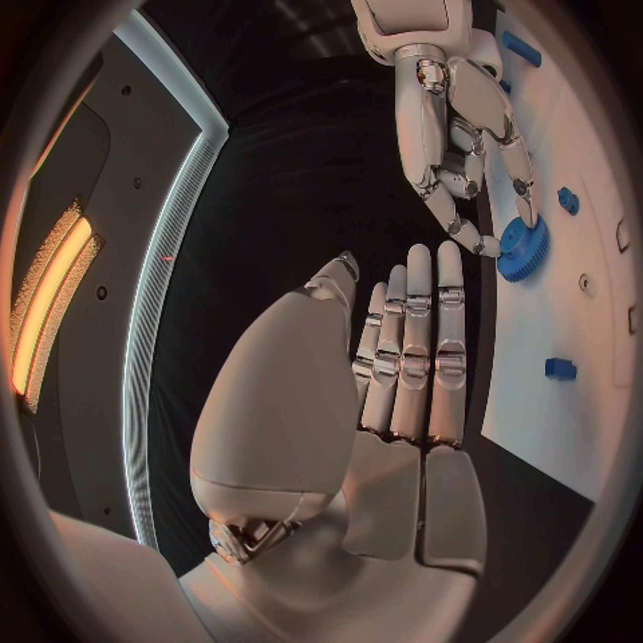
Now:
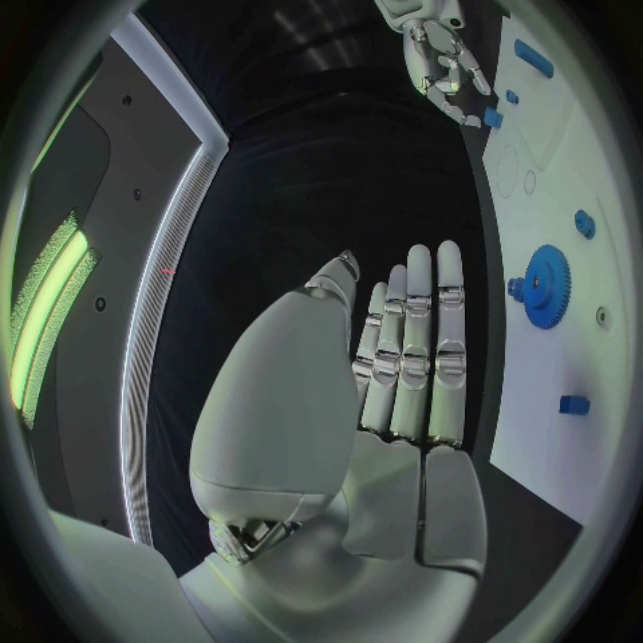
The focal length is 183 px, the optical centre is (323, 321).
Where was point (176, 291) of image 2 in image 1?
[177, 279]
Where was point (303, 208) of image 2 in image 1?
[304, 195]
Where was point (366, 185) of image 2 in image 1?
[367, 173]
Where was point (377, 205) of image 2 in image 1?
[377, 193]
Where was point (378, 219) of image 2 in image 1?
[379, 207]
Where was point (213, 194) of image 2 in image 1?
[213, 182]
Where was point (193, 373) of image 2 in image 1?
[195, 359]
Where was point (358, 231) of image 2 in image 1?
[359, 218]
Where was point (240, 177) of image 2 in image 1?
[241, 164]
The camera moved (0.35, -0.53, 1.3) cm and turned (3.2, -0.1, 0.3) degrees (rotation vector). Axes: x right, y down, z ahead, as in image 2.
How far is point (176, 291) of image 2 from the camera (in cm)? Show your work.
Match in image 1: (177, 279)
Lens distortion: too large to triangulate
Estimated depth: about 96.9 cm
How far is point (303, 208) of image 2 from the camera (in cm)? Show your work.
Match in image 1: (304, 195)
Lens distortion: too large to triangulate
Estimated depth: about 72.5 cm
